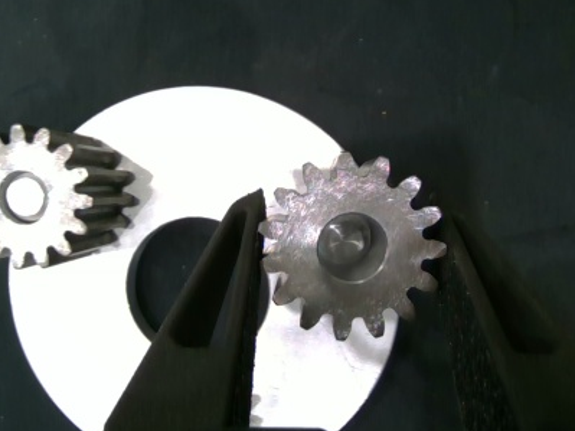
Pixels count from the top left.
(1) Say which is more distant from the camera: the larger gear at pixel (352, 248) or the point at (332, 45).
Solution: The point at (332, 45).
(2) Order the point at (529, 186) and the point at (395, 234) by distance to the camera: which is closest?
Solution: The point at (395, 234).
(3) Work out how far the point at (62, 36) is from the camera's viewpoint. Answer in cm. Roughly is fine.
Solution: Approx. 17 centimetres.
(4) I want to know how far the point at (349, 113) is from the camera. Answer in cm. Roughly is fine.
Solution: Approx. 16 centimetres.
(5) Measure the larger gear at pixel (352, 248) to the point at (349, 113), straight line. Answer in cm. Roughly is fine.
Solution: Approx. 7 centimetres.
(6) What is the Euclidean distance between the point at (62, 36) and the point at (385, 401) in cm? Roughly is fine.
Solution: Approx. 17 centimetres.
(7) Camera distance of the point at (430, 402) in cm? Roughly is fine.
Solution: Approx. 16 centimetres.
